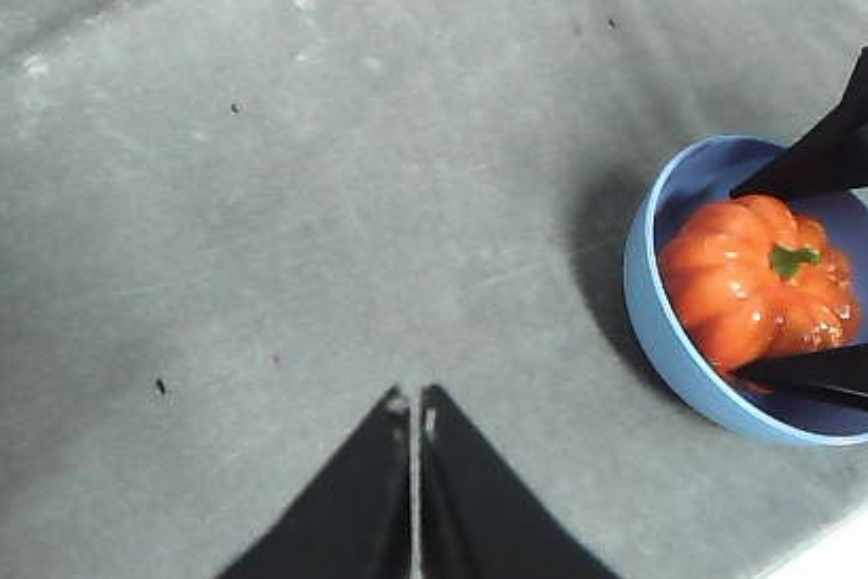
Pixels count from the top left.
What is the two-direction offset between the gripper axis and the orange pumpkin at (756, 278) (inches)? 5.3 in to the right, 3.9 in down
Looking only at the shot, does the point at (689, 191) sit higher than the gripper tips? Yes
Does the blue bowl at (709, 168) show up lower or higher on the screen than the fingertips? Higher
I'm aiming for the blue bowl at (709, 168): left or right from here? Right
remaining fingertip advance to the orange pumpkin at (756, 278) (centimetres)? Approx. 24.4 cm
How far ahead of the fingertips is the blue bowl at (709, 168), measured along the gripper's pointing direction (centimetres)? Approx. 30.4 cm
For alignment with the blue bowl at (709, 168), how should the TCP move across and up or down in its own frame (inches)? 5.1 in to the right, 2.9 in down
